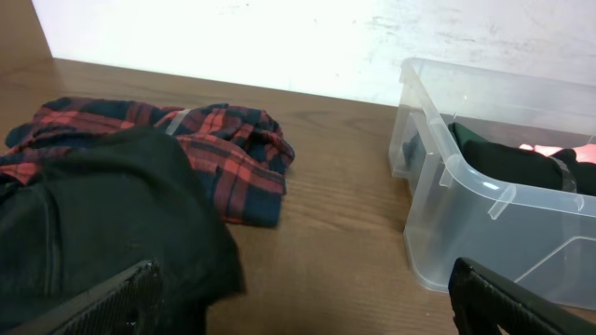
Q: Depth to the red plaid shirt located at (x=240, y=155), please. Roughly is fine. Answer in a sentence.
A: The camera is 309 mm from the red plaid shirt located at (x=240, y=155).
